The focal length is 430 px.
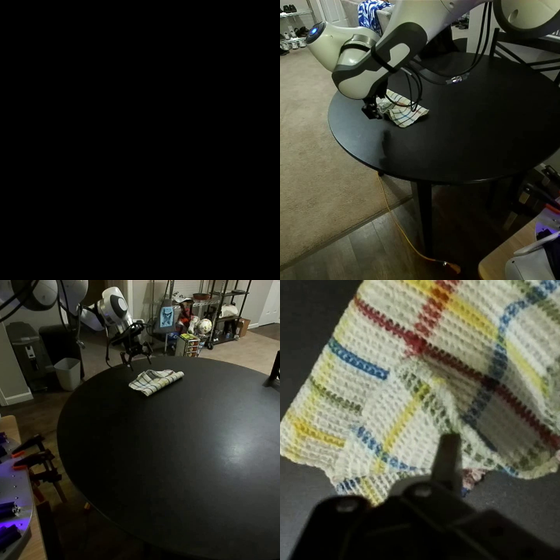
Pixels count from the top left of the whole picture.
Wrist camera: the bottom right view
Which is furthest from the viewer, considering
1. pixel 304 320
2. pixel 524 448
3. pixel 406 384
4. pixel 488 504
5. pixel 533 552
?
pixel 304 320

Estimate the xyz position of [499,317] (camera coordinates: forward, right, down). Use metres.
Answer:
(0.188, 0.035, -0.046)

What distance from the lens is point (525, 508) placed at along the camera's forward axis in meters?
0.228

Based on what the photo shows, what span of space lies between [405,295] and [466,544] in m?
0.142

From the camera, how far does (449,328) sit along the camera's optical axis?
20.0 cm

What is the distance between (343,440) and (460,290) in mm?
108

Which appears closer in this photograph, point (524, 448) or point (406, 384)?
point (524, 448)

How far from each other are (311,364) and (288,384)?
0.027 m

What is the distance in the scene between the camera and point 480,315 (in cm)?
19.2

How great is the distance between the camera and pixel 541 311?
17.7 centimetres

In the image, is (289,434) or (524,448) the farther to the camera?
(289,434)

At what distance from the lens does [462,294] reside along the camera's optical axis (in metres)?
0.192

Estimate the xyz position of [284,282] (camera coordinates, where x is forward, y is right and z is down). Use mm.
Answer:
(307, -88, -92)

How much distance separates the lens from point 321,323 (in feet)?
0.962

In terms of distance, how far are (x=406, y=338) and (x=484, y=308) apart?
4.2 centimetres

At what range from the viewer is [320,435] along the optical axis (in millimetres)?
253

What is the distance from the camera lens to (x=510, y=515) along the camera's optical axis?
0.767ft

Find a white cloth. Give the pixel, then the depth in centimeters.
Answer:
(474,317), 19.4 centimeters
